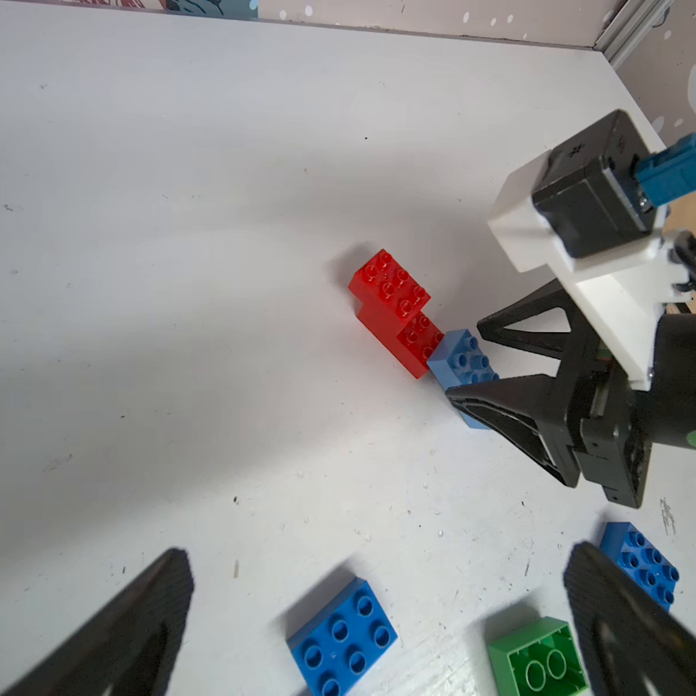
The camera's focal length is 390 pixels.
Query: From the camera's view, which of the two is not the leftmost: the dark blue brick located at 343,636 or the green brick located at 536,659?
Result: the green brick
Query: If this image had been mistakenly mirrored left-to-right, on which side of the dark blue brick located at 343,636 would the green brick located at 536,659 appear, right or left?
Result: left
